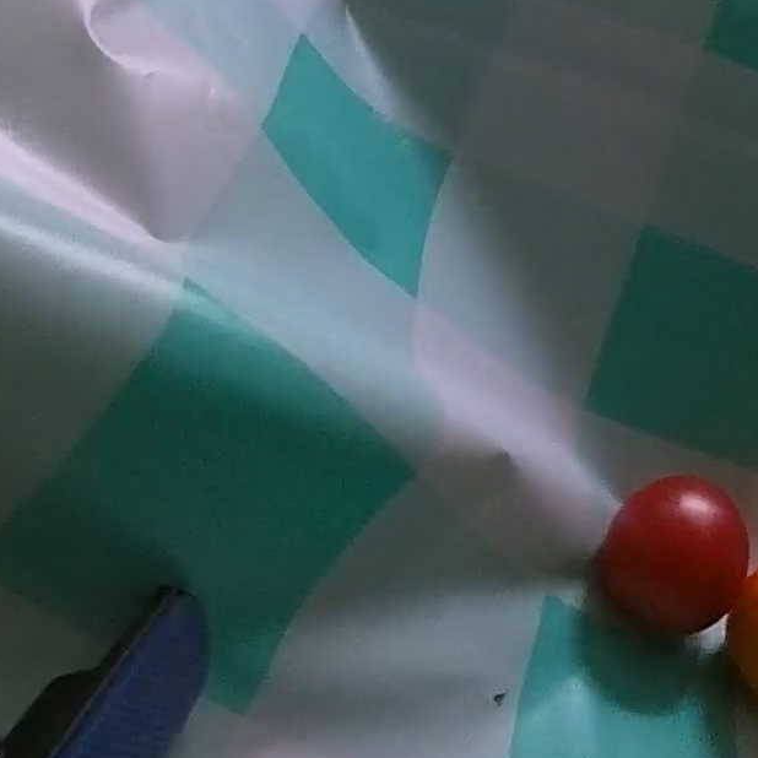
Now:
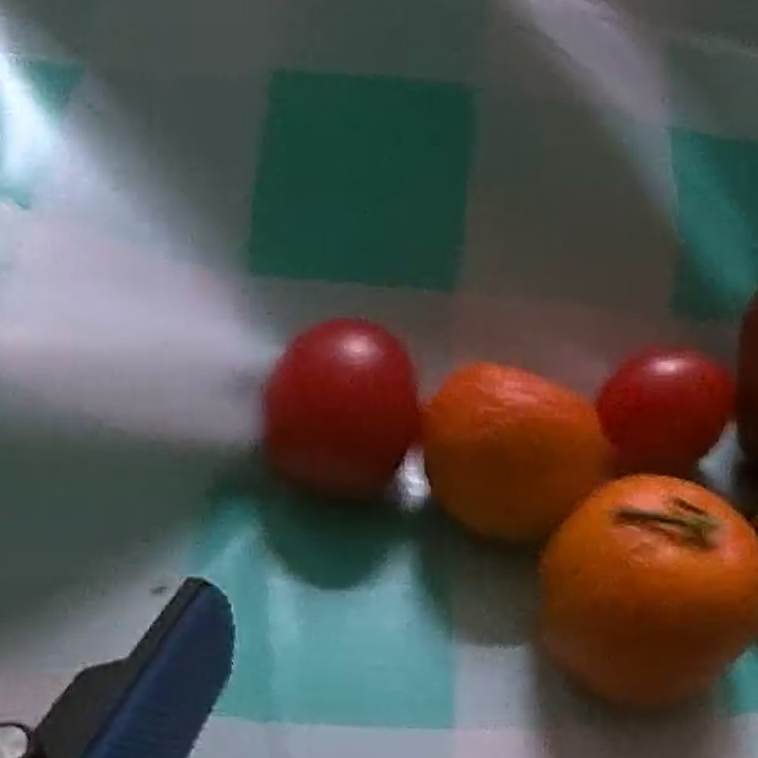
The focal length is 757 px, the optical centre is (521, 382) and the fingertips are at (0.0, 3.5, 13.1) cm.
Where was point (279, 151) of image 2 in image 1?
[634, 301]
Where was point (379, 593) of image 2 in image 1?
[680, 729]
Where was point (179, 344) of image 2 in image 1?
[531, 461]
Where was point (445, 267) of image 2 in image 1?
[756, 447]
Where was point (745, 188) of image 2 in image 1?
out of view
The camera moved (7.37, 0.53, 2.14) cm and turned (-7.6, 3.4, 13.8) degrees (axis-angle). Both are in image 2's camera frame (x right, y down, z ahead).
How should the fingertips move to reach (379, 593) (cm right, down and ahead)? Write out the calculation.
In image 1: (680, 729)
Lens distortion: too large to triangulate
Depth by eye: about 15.2 cm
Right of the camera: about -3.0 cm
Down from the camera: about 4.4 cm
From the fingertips = (right, down, depth) - fingertips = (-3.0, 4.4, 15.2) - (0.0, 3.5, 13.1) = (-3.0, 0.9, 2.1) cm
Is that point where the fingertips would close? no
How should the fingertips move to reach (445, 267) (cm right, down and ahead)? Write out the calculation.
In image 1: (756, 447)
Lens distortion: small
Corrected for the turn = (756, 447) rotated by (7.6, -3.4, -13.8) degrees = (705, 295)
Shift in x = 705 - 445 = 260 px
Pixels from centre = 705 - 521 = 184 px
Depth = (focal length * move right - pixels from centre * move ahead) / shift = (757 * 7.37 - 184 * 2.14) / 260 = (5579.09 - 393.76) / 260 = 5185.33 / 260 = 19.9 cm
Right of the camera = (x - centre x) * depth / focal length = (445 - 521) * 19.9 / 757 = -2.0 cm
Down from the camera = (y - centre y) * depth / focal length = (267 - 382) * 19.9 / 757 = -3.0 cm
From the fingertips = (right, down, depth) - fingertips = (-2.0, -3.0, 19.9) - (0.0, 3.5, 13.1) = (-2.0, -6.5, 6.8) cm
Is that point where the fingertips would close? no
